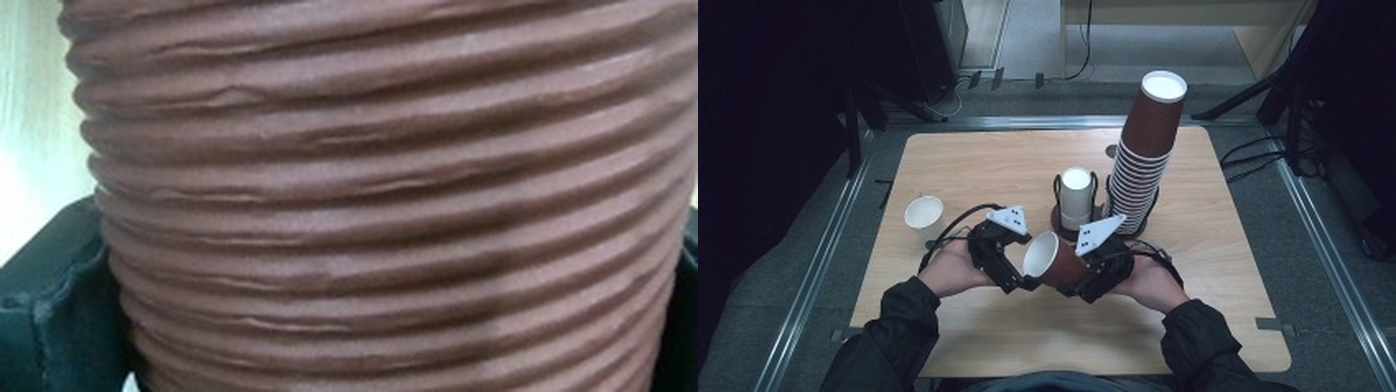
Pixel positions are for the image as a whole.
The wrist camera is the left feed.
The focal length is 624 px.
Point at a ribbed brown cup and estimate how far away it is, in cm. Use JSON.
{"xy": [401, 167], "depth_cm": 5.0}
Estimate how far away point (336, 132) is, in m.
0.05
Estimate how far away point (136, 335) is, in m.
0.07
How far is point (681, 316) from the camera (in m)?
0.07
